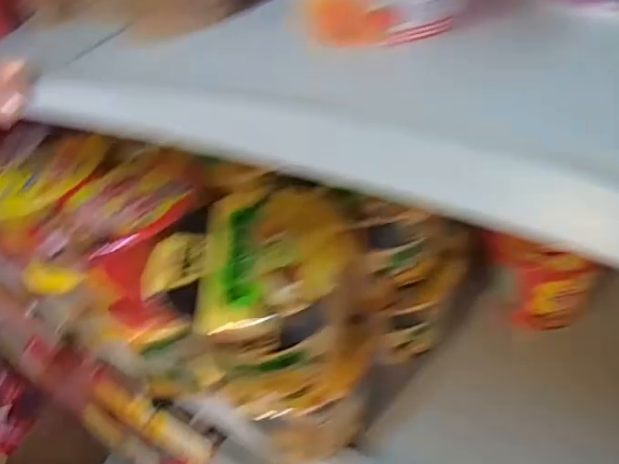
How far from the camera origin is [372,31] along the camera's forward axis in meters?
0.362

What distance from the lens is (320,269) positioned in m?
0.374

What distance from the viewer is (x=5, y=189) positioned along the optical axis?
57.2 centimetres

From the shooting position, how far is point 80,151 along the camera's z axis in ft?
2.017

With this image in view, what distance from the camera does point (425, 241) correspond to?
0.497m

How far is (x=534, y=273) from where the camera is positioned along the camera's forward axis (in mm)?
546
